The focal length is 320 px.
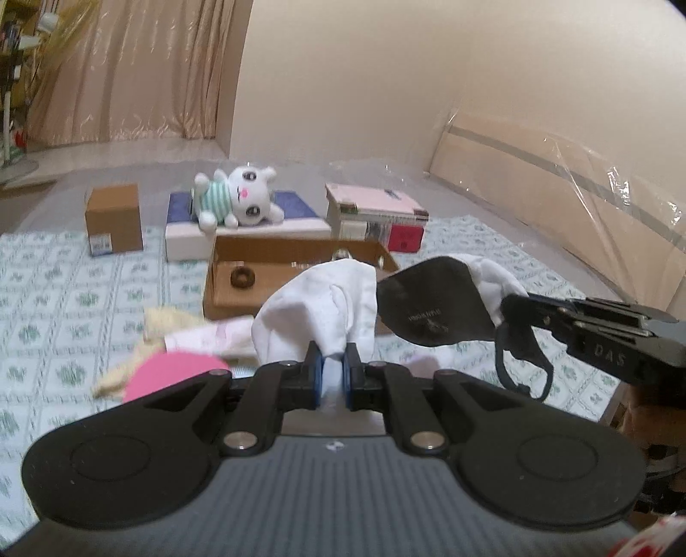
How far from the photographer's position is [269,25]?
1.08 m

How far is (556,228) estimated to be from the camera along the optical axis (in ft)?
3.92

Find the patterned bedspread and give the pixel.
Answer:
(64,300)

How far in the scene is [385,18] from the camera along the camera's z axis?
1256mm

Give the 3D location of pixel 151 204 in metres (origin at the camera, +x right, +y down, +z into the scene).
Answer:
(-0.519, -0.189, 0.789)

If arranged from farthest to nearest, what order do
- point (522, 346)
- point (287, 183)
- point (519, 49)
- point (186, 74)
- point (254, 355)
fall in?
1. point (186, 74)
2. point (519, 49)
3. point (287, 183)
4. point (254, 355)
5. point (522, 346)

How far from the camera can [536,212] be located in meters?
1.29

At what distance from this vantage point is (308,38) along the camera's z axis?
119.1cm

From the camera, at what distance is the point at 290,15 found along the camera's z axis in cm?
108.7

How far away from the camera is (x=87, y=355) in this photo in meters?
0.34

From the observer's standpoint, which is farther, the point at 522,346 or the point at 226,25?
the point at 226,25

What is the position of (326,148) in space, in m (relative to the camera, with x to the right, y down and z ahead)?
(-0.038, -0.620, 1.542)

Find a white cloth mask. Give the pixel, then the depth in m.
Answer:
(317,309), 0.144 m

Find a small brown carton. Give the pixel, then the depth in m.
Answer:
(114, 219), 0.523 m

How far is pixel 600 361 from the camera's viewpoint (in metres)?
0.12

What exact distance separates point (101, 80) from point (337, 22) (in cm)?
148.5

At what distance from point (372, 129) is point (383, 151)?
15.0 centimetres

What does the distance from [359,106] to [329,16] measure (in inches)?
20.17

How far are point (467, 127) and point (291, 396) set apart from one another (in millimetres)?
1927

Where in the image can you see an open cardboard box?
[293, 271]

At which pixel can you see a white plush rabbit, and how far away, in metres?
[240,199], 0.600 metres

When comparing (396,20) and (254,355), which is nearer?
(254,355)
